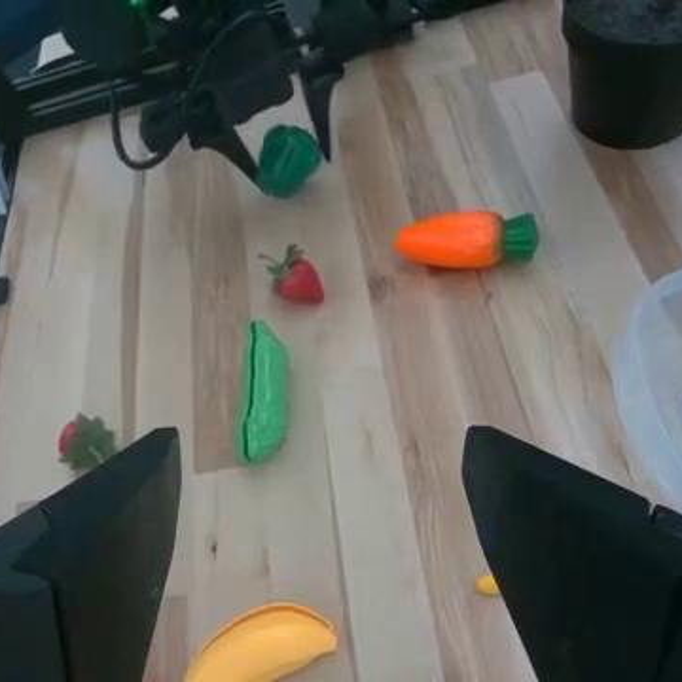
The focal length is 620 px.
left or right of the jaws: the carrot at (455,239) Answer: Right.
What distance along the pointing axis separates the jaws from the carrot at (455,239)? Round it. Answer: 31 cm.
